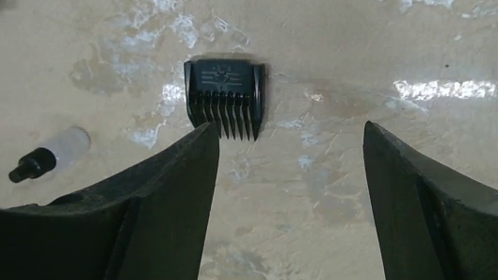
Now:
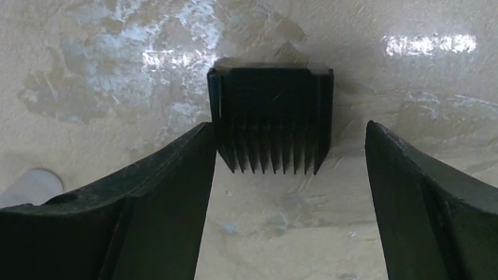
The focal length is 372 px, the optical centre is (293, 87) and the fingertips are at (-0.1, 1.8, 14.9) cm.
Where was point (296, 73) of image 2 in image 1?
[239, 63]
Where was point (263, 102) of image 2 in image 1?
[219, 83]
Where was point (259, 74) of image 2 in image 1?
[216, 63]
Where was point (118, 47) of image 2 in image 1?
[133, 45]
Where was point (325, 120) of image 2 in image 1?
[261, 99]
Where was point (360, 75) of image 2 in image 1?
[284, 69]
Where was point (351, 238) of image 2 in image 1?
[285, 194]
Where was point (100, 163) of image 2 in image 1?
[115, 125]
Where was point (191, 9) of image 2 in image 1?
[179, 22]
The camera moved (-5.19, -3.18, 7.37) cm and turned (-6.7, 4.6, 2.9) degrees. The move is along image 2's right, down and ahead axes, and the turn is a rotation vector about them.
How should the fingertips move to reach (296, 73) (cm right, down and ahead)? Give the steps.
Same point in image 1: (239, 63)
Lens distortion: small
Corrected for the turn = (239, 63) rotated by (6.7, -4.6, -2.9) degrees = (205, 22)
Shift in x = 205 - 296 = -91 px
Pixels from centre = 205 - 293 = -88 px
Depth = (focal length * move right - pixels from centre * move ahead) / shift = (372 * (-5.19) - (-88) * 7.37) / (-91) = (-1930.68 - (-648.56)) / (-91) = -1282.12 / (-91) = 14.1 cm
Right of the camera = (x - centre x) * depth / focal length = (296 - 293) * 14.1 / 372 = 0.1 cm
Down from the camera = (y - centre y) * depth / focal length = (73 - 87) * 14.1 / 372 = -0.5 cm
Offset = (right, down, depth) - fingertips = (0.1, -0.5, 14.1) - (-0.1, 1.8, 14.9) = (0.2, -2.3, -0.8) cm
Is that point where the fingertips would close? no
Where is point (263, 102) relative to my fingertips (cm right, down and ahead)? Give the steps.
Same point in image 1: (219, 83)
Lens distortion: small
Corrected for the turn = (219, 83) rotated by (6.7, -4.6, -2.9) degrees = (185, 43)
Shift in x = 185 - 263 = -78 px
Pixels from centre = 185 - 293 = -108 px
Depth = (focal length * move right - pixels from centre * move ahead) / shift = (372 * (-5.19) - (-108) * 7.37) / (-78) = (-1930.68 - (-795.96)) / (-78) = -1134.72 / (-78) = 14.5 cm
Right of the camera = (x - centre x) * depth / focal length = (263 - 293) * 14.5 / 372 = -1.2 cm
Down from the camera = (y - centre y) * depth / focal length = (102 - 87) * 14.5 / 372 = 0.6 cm
Offset = (right, down, depth) - fingertips = (-1.2, 0.6, 14.5) - (-0.1, 1.8, 14.9) = (-1.1, -1.2, -0.4) cm
Is that point where the fingertips would close? maybe
